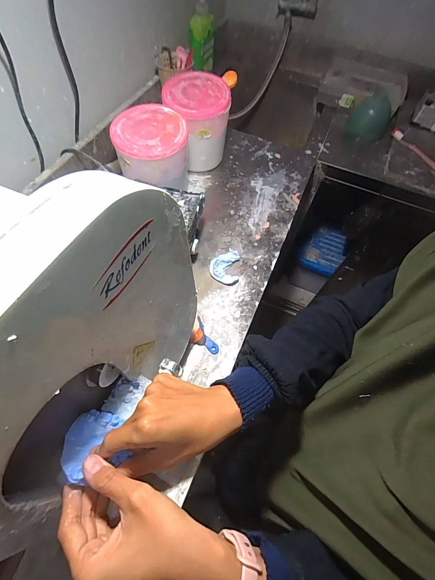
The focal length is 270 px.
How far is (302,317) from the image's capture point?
0.37 m

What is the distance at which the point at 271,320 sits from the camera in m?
1.47

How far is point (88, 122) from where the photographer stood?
64.4 cm

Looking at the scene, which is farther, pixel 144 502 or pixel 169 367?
pixel 169 367

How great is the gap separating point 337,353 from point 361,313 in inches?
2.33

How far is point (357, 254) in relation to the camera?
102.1 centimetres

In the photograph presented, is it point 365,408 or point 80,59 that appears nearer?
point 365,408

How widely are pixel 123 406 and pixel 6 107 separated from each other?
0.55 m

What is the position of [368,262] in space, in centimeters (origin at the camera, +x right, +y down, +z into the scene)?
(58.7, -10.7, 104.2)

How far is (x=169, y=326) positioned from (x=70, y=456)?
16.2 centimetres

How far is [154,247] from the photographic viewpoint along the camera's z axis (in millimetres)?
237

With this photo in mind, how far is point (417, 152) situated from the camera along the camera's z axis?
2.574ft

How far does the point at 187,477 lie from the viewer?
263 mm

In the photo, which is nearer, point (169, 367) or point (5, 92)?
point (169, 367)

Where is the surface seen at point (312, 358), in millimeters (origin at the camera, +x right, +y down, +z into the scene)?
(116, 84, 326)

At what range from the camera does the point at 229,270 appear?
0.59 meters

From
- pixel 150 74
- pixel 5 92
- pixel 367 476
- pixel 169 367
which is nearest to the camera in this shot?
pixel 367 476

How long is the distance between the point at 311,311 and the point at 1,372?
33.7 cm

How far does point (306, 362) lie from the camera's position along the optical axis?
12.56 inches

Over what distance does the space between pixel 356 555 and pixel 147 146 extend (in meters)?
0.65

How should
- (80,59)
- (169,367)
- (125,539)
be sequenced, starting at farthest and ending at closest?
(80,59)
(169,367)
(125,539)

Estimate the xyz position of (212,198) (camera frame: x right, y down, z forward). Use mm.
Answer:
(-12, -236, 694)

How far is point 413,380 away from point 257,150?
0.75 metres
